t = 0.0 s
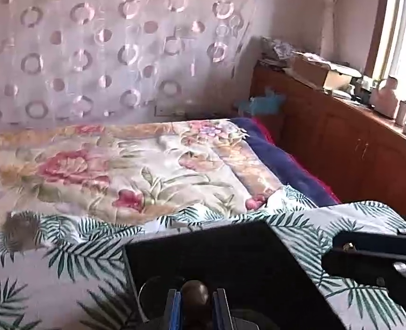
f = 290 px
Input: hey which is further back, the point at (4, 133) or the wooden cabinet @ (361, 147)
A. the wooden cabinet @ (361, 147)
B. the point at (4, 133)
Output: A
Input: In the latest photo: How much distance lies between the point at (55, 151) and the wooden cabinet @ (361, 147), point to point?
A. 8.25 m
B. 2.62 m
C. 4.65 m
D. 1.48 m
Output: D
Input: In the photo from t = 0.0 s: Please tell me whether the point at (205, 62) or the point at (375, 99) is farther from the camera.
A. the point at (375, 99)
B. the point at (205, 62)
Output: B
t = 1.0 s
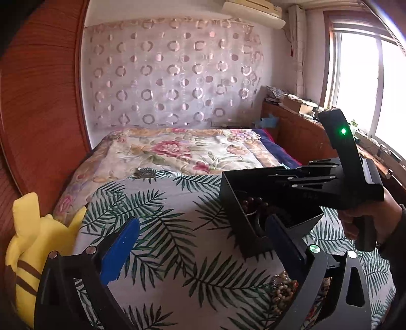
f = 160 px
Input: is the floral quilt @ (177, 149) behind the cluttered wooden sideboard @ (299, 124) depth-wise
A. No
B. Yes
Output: A
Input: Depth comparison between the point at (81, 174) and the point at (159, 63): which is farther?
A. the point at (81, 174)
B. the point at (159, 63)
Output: B
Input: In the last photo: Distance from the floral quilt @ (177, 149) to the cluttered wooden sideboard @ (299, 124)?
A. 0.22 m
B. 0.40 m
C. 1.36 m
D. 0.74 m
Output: C
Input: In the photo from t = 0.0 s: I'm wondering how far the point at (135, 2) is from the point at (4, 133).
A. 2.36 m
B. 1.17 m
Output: B
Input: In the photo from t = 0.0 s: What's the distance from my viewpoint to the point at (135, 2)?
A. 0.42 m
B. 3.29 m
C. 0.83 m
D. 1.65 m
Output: D
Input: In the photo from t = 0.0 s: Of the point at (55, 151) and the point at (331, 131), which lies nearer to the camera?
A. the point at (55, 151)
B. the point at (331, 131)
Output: A
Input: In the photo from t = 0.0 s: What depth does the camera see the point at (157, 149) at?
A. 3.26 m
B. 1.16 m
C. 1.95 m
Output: B
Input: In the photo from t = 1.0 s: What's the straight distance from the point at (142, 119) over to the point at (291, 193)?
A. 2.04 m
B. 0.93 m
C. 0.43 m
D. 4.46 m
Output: A
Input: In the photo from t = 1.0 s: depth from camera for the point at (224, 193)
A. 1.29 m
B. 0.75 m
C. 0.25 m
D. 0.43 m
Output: C
